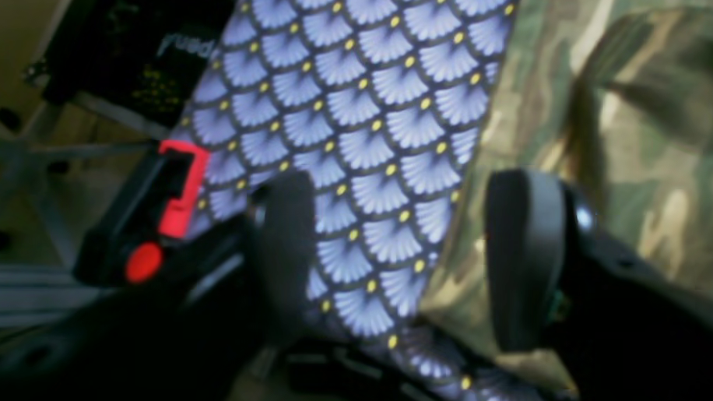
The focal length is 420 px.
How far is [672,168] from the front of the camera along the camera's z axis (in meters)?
0.153

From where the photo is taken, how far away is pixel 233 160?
262mm

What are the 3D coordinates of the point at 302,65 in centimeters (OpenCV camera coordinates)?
(-3.1, -7.9, 25.9)

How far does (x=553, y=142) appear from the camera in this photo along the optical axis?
18.9 centimetres

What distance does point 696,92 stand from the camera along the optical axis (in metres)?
0.152

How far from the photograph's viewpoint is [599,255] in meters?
0.075

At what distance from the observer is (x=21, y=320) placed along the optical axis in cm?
48.4

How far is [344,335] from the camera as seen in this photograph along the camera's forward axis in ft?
0.710

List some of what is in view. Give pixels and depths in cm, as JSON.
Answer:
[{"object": "red-and-black clamp", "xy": [158, 212], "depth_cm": 25.4}]

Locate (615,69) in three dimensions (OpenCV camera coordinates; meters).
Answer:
(0.105, -0.053, 0.163)

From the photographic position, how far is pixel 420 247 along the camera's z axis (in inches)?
8.30

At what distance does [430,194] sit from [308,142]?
0.256 ft

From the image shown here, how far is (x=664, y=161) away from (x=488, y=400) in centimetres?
12.7

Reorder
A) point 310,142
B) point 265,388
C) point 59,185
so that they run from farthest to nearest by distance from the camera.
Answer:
point 59,185 > point 265,388 > point 310,142

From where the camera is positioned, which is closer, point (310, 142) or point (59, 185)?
point (310, 142)

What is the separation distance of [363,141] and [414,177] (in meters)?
0.037

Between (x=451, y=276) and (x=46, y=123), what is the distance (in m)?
1.666

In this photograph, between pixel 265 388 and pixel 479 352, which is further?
pixel 265 388
